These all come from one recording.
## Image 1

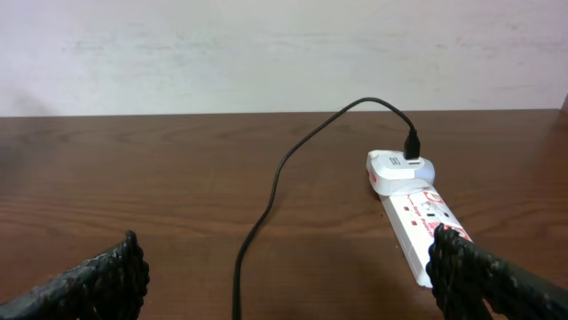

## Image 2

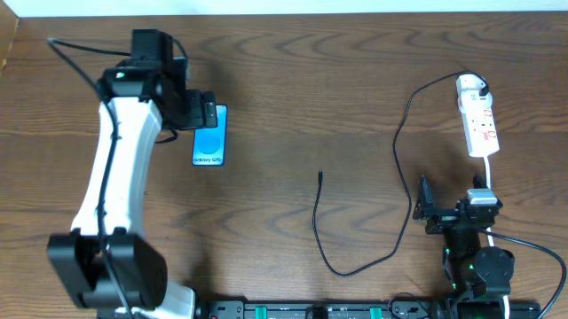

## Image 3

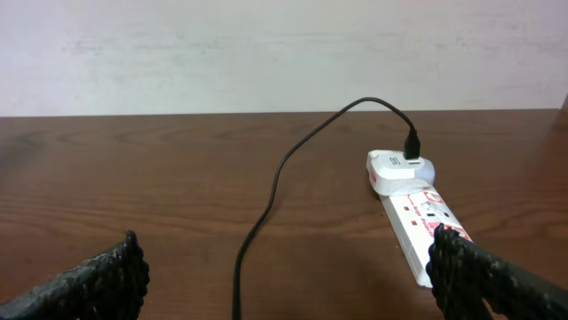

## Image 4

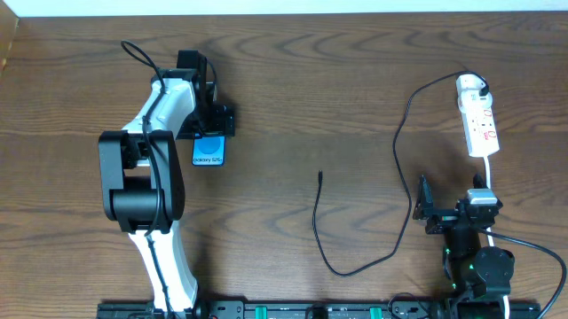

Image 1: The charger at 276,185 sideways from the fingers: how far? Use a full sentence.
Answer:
The lateral shift required before the jaws line up with the charger at 276,185 is 0.9 cm to the left.
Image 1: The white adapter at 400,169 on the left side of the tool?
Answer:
No
